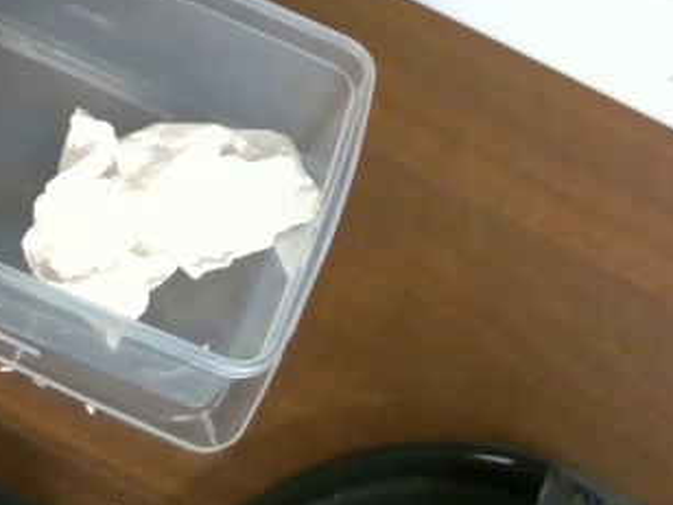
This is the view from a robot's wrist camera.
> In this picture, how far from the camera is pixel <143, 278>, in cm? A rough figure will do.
35 cm
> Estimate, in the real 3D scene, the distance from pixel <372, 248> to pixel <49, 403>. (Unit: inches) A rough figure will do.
8 in
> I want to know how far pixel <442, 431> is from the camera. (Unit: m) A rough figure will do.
0.40 m
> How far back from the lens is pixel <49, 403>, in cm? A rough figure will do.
33 cm
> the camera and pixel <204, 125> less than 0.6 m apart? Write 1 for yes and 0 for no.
1
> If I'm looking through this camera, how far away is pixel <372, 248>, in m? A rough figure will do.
0.44 m
